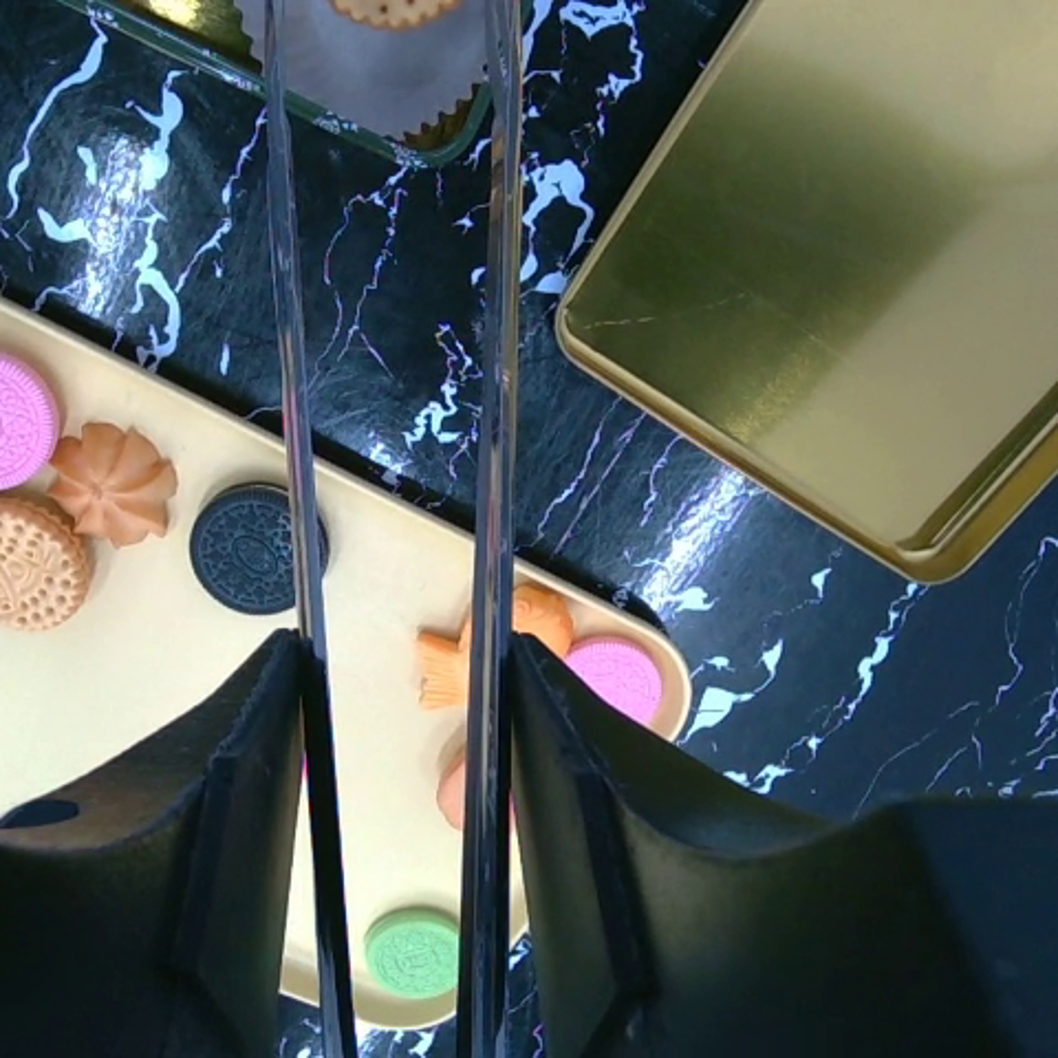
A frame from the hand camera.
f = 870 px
### If the image were rotated 180 degrees in its own plane, which side of the black disc would the fish-shaped cookie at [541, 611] be on, right or left?
(A) left
(B) right
A

### Is the x-value of the black disc larger than that of the fish-shaped cookie in the image?
(A) yes
(B) no
B

### If the yellow tray at [843, 281] swapped spots with whatever lies at the centre of the frame, would the yellow tray at [843, 281] head left or right?
(A) left
(B) right
A

### Would someone who claims the yellow tray at [843, 281] lies left of the image centre be mistaken?
(A) yes
(B) no
A

